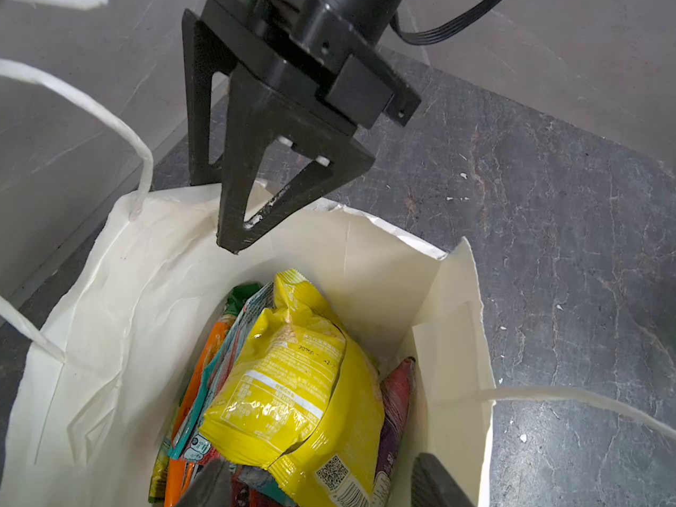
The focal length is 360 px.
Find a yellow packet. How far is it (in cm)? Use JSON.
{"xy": [292, 417], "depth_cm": 19.6}
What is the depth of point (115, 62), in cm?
42.1
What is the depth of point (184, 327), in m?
0.268
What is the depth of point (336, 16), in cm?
11.4
